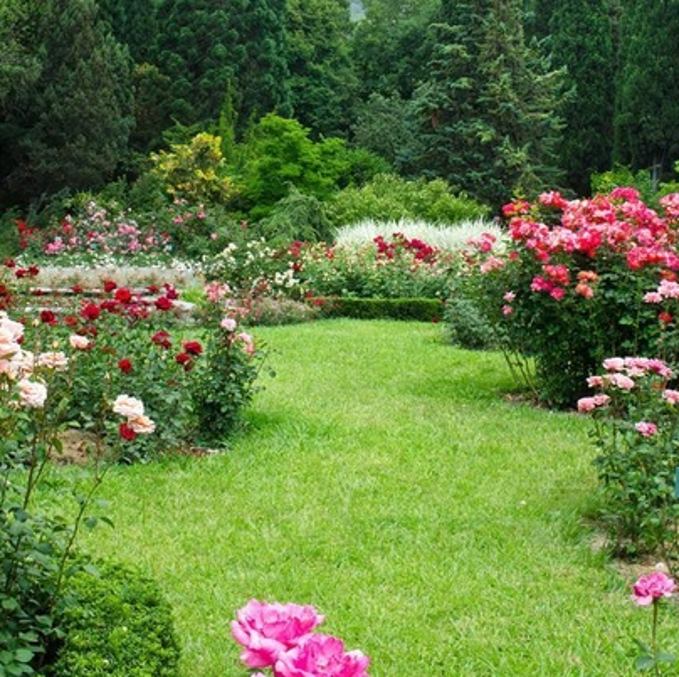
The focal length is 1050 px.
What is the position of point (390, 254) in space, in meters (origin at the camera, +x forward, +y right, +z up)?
(13.93, 0.68, 1.12)

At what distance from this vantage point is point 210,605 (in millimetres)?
3473

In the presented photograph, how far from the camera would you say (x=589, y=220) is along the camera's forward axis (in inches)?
254

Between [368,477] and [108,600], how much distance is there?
8.18ft

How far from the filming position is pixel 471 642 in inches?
126

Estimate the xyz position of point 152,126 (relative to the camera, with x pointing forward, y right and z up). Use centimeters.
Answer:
(2426, -436, 493)

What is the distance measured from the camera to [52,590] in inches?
104

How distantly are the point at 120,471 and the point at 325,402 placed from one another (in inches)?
80.0

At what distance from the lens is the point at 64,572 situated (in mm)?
2669

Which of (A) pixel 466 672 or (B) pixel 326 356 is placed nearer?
(A) pixel 466 672

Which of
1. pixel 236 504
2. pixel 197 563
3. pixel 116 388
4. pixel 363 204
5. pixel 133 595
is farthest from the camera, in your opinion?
pixel 363 204

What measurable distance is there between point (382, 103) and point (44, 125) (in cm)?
1031

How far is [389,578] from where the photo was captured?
3765 mm

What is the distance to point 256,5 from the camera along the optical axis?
84.8 feet

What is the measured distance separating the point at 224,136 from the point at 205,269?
29.3ft

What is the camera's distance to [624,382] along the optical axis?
373 cm

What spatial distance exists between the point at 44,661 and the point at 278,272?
10012 millimetres

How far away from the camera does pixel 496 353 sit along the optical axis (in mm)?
9358

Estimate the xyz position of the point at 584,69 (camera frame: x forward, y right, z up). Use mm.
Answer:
(26620, 6191, 6820)

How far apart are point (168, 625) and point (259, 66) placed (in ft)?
79.3

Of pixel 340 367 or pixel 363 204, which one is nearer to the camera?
pixel 340 367

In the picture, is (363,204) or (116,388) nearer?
(116,388)

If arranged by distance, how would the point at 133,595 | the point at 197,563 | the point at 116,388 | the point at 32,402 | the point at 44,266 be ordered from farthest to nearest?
the point at 44,266 → the point at 116,388 → the point at 197,563 → the point at 133,595 → the point at 32,402
